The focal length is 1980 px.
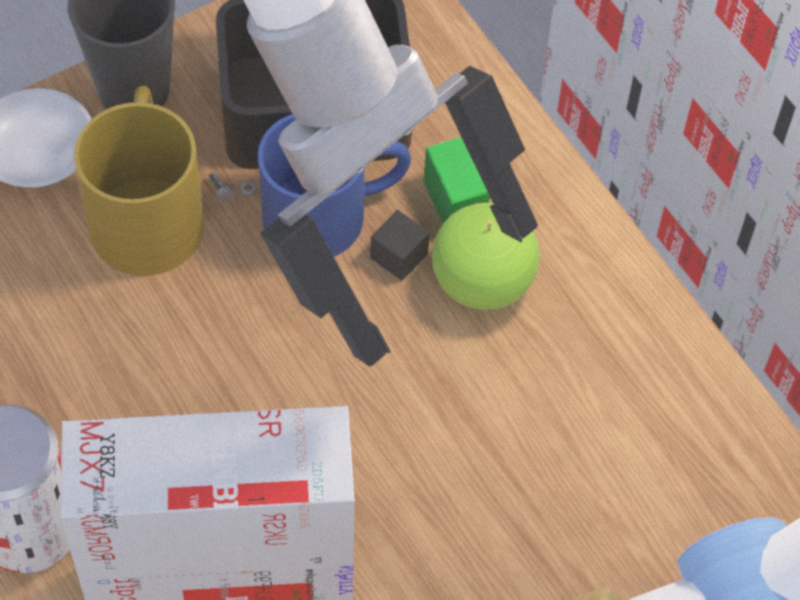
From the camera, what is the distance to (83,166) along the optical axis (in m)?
1.378

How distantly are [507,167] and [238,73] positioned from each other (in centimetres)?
44.1

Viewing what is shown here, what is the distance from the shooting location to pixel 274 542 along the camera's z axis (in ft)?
3.808

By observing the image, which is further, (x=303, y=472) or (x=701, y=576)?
(x=303, y=472)

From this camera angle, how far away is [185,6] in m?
2.465

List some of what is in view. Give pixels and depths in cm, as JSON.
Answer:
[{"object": "cube", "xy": [399, 245], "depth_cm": 140.0}, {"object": "bowl", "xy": [39, 137], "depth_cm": 146.9}]

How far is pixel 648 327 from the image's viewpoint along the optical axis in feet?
4.614

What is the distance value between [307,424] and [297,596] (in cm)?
14.7

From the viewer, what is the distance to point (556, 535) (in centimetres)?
132.4

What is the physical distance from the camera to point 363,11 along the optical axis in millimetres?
1007

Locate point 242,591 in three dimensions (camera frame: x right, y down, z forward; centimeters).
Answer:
(-9.7, 18.0, 122.2)

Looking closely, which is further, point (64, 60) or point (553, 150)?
point (64, 60)

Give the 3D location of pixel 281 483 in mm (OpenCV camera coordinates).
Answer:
(-67, 104, 1123)

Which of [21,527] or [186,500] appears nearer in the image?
[186,500]

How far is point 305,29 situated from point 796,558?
0.366 metres

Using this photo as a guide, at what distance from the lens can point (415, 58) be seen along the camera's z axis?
1.050 m

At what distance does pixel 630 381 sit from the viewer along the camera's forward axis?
4.541 ft

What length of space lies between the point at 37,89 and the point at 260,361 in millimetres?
277
